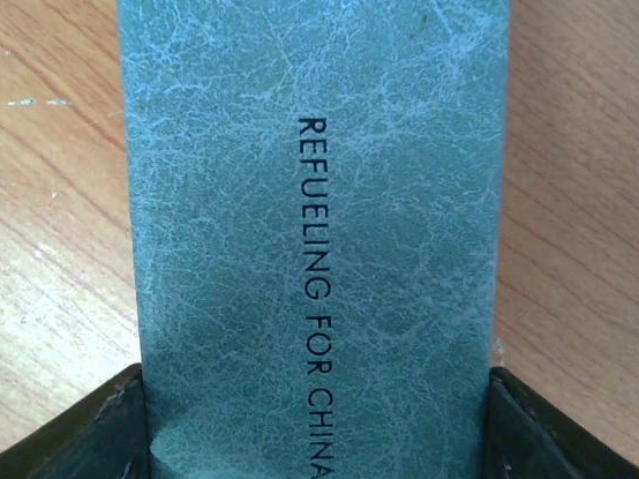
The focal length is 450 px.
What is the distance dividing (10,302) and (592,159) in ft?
0.49

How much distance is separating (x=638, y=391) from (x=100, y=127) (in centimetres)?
15.2

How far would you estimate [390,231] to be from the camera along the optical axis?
7.7cm

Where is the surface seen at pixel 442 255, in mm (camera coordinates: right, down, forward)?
(21, 3, 79)

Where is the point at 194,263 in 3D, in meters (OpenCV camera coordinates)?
(-0.022, 0.004, 0.078)

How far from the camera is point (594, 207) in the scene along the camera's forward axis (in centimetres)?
11.1

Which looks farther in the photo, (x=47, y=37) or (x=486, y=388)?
(x=47, y=37)

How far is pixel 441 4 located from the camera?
0.07m

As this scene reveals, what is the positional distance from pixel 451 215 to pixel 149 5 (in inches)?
2.39

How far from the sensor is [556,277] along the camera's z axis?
11.4 cm

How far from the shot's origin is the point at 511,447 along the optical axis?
7.6 centimetres

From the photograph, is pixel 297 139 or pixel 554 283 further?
pixel 554 283

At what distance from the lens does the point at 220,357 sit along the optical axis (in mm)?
81

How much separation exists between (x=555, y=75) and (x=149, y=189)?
94mm

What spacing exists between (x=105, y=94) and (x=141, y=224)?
48mm

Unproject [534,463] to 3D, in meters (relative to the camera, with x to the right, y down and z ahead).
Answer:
(0.033, 0.034, 0.069)

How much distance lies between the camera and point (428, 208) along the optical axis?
0.252 feet

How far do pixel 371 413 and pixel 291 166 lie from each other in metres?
0.05

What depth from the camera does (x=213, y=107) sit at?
7.4cm

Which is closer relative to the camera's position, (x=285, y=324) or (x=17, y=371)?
(x=285, y=324)

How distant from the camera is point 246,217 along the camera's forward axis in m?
0.08
